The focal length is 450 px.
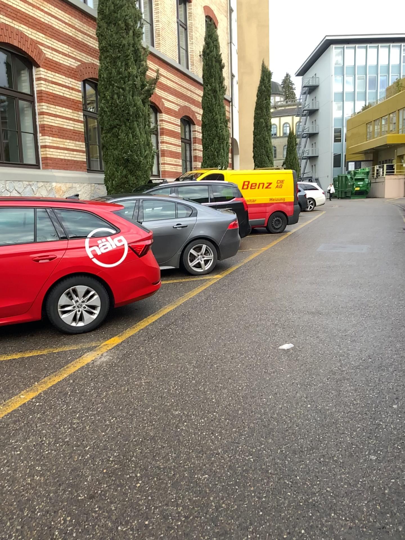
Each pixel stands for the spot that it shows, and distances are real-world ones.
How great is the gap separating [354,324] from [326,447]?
7.59 feet

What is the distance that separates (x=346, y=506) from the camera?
2191mm

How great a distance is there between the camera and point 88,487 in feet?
7.73

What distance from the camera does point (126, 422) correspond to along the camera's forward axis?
2986 millimetres

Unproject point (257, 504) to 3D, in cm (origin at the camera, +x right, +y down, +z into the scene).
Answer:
(27, 118, 220)

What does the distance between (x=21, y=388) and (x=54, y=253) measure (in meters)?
1.53

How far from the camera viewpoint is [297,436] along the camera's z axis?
2.77 meters

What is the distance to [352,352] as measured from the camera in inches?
161

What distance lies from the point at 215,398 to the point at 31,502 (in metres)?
1.43

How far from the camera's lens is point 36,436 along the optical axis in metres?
2.81

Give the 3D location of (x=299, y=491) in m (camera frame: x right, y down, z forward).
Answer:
(0.50, 1.16, 2.29)

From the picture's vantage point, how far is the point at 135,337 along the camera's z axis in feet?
15.0

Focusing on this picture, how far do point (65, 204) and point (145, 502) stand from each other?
11.2 ft

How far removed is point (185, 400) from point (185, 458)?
69 cm

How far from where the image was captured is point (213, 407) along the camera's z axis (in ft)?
10.4

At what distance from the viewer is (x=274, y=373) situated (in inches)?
146

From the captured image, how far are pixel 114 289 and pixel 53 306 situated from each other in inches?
25.9

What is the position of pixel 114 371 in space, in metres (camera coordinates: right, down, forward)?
(-0.74, 0.90, 3.79)
